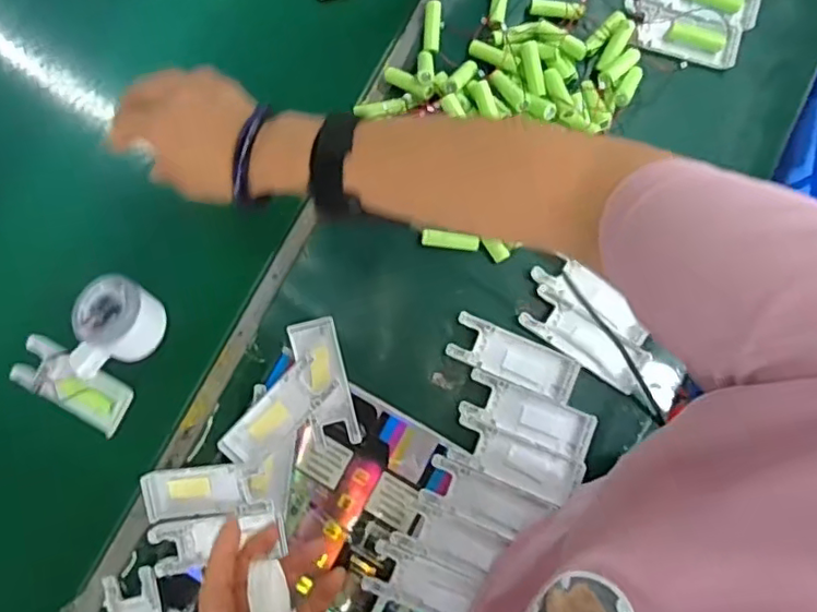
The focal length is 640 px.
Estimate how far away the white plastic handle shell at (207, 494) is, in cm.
50.8
